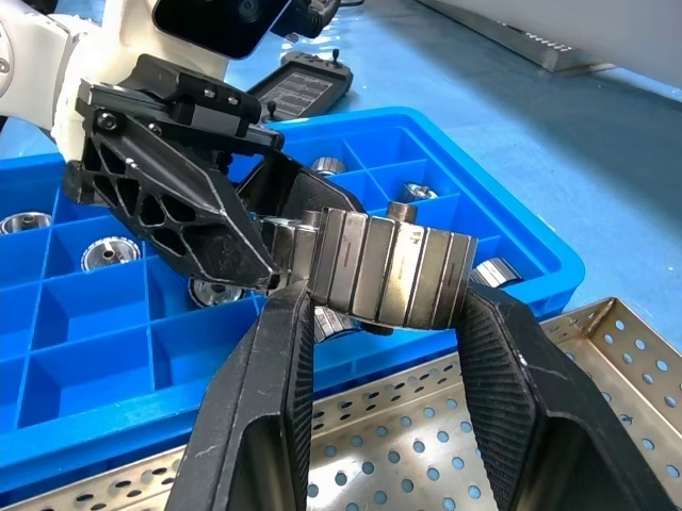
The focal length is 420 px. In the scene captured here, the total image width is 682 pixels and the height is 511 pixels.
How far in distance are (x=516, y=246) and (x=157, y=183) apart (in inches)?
8.57

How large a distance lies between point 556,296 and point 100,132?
221mm

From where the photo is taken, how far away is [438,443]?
0.21 metres

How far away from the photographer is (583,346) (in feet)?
0.84

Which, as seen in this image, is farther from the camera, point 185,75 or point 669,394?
point 669,394

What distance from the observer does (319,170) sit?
0.30 m

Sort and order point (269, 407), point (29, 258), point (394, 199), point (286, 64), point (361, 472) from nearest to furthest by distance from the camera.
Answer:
1. point (269, 407)
2. point (361, 472)
3. point (29, 258)
4. point (394, 199)
5. point (286, 64)

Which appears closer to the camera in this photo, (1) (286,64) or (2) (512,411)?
(2) (512,411)

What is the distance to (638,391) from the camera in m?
0.23

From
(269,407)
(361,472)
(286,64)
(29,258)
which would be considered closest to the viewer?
(269,407)

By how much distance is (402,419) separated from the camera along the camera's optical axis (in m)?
0.22

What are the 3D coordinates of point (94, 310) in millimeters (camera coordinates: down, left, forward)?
(33, 144, 245)

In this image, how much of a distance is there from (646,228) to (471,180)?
0.17m

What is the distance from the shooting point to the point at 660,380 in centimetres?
22.3

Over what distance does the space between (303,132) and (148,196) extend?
0.22 meters

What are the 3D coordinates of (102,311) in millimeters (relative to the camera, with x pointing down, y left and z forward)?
(33, 140, 247)

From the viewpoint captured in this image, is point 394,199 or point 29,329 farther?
point 394,199

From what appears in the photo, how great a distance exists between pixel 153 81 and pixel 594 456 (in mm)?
141

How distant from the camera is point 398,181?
0.32 metres

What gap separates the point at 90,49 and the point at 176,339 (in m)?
0.14

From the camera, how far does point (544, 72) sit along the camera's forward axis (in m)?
0.58

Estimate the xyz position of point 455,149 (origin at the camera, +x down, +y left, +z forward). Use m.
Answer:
(-0.080, -0.089, 0.314)

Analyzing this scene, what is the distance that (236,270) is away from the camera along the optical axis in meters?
0.10
